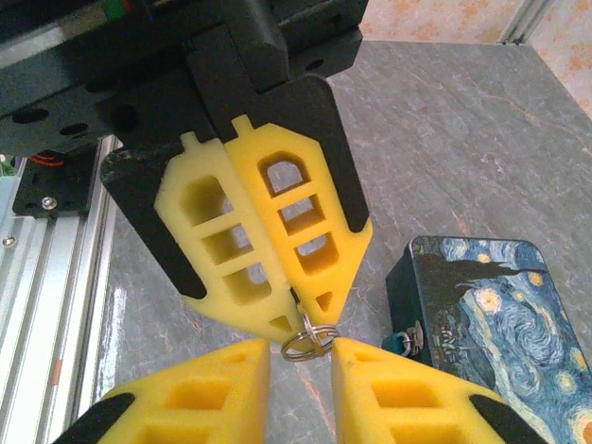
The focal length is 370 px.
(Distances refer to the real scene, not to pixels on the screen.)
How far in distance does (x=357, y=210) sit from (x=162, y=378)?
0.056 m

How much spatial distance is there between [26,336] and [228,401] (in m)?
0.342

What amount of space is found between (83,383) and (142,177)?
0.997ft

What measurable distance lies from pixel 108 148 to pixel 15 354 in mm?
229

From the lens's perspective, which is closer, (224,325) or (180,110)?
(180,110)

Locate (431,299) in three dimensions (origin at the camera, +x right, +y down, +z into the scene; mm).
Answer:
(111, 64, 300)

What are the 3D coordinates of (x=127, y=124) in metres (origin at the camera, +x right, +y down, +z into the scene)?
(-0.037, -0.021, 0.080)

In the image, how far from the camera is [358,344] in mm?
86

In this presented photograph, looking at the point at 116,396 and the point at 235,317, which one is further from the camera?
the point at 235,317

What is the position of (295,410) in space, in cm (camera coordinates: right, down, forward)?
(0.0, 15.9, 31.3)

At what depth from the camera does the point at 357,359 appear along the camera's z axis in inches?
3.14

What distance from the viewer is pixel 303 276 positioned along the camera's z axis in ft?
0.308

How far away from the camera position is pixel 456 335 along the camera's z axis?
286 millimetres

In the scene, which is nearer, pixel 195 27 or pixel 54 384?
pixel 195 27

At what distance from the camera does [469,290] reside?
1.012 ft

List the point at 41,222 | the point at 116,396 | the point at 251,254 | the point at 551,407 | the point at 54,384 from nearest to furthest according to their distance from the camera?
the point at 116,396
the point at 251,254
the point at 551,407
the point at 54,384
the point at 41,222

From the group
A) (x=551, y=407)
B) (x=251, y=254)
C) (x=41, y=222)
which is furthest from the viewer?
(x=41, y=222)

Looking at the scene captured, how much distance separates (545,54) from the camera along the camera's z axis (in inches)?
26.98

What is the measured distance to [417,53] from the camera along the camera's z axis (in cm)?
62.6

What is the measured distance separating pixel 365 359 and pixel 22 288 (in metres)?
0.371

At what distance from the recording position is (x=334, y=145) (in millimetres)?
83

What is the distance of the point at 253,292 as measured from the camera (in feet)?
0.318
